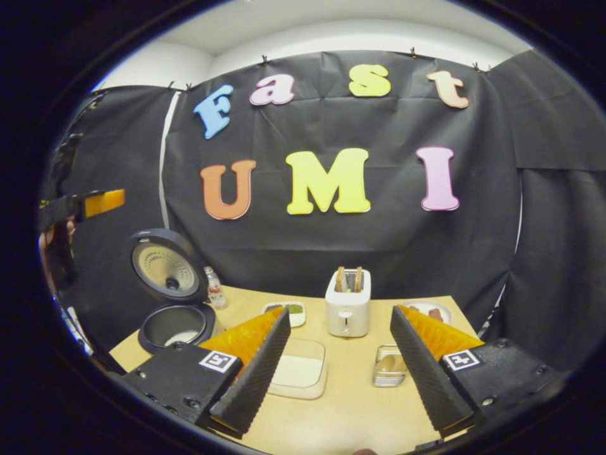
(1) How far does the camera sit from the surface at x=336, y=151 in centimeters? Answer in a sentence.
Solution: The surface at x=336, y=151 is at a depth of 81.5 cm.
(2) The surface at x=456, y=275 from the surface at x=220, y=200, distance in centimeters? Answer in a sentence.
Solution: The surface at x=456, y=275 and the surface at x=220, y=200 are 119.0 cm apart.
(3) Does the gap between the lens and the surface at x=308, y=238 exceed 60 cm?
Solution: yes
(4) Is the surface at x=220, y=200 or the surface at x=372, y=360 the nearer one? Answer in a sentence.
Solution: Between the surface at x=220, y=200 and the surface at x=372, y=360, the one closer to the camera is the surface at x=372, y=360.
